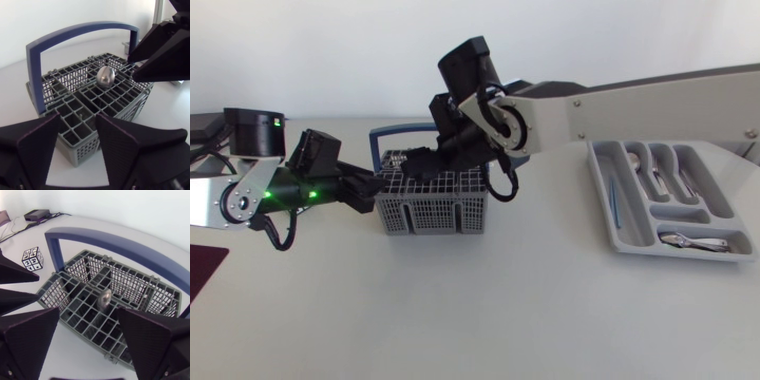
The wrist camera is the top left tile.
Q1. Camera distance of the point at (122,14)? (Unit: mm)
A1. 771 mm

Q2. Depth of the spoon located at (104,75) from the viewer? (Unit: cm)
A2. 18.3 cm

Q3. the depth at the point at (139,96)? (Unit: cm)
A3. 18.6 cm

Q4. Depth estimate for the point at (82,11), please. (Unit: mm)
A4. 556 mm

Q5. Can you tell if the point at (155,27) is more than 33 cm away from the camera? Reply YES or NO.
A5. NO

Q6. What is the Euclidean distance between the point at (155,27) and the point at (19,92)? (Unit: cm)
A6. 39.3 cm

